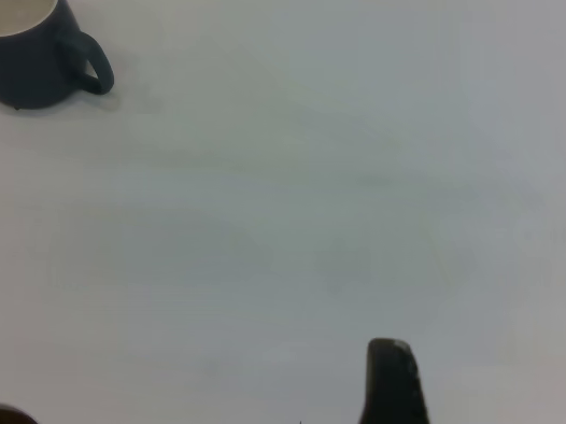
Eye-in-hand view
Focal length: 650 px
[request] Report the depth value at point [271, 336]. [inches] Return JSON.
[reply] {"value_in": 19}
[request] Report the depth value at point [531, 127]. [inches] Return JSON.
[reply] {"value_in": 23}
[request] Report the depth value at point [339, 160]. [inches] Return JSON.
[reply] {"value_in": 22}
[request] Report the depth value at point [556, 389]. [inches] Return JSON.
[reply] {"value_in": 18}
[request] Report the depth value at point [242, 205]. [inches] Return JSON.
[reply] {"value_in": 21}
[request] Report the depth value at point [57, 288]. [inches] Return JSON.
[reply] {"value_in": 19}
